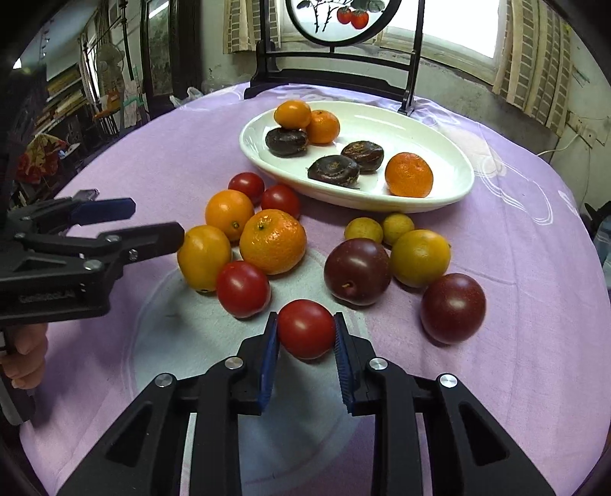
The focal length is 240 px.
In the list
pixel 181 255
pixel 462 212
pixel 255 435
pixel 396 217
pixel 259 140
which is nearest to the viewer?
pixel 255 435

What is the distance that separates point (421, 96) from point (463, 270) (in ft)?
3.280

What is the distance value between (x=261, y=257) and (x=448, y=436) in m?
0.124

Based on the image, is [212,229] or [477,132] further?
[477,132]

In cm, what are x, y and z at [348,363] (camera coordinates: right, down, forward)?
(1.5, 3.8, 7.9)

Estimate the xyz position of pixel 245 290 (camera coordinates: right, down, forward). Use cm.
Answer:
(-3.2, 1.6, 11.9)

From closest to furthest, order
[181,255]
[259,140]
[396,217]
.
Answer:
1. [181,255]
2. [396,217]
3. [259,140]

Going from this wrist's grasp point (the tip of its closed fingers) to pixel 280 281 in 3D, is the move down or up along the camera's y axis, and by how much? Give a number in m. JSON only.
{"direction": "up", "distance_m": 0.023}

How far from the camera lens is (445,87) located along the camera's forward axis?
654 mm

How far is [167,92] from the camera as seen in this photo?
1.077 metres

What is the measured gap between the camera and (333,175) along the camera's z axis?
0.172 m

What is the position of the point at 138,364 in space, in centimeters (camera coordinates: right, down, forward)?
(-10.6, 6.6, 10.9)

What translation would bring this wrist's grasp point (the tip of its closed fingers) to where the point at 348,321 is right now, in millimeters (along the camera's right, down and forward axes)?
(23, 0, 5)

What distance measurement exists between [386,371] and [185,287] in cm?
13.5

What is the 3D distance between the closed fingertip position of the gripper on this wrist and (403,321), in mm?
58

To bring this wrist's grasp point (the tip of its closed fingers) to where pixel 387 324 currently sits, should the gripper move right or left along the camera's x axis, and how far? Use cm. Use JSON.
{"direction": "right", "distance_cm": 4.7}

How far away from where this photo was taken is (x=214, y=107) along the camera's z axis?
1.221 ft

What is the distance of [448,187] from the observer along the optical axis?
198mm

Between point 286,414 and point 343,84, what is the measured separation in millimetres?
530

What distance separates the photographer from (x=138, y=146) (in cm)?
29.1

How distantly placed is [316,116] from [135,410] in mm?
277

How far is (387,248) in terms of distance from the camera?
16.3 cm

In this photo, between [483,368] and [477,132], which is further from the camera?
[477,132]

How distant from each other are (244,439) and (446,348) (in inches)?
5.03

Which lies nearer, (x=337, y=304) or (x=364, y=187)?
(x=337, y=304)

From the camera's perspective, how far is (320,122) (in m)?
0.224

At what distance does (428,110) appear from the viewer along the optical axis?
0.385m
